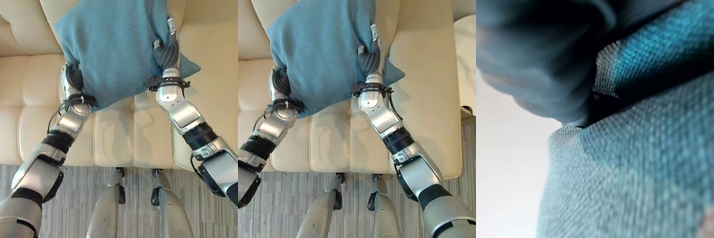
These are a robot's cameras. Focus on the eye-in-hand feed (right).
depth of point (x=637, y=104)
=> ~7.7 cm
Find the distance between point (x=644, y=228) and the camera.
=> ~5.8 cm
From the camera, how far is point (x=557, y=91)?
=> ~7.1 cm
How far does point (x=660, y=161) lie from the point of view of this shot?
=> ~6.2 cm
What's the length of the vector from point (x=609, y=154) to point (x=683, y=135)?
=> ~3.4 cm
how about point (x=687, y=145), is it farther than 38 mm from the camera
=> yep
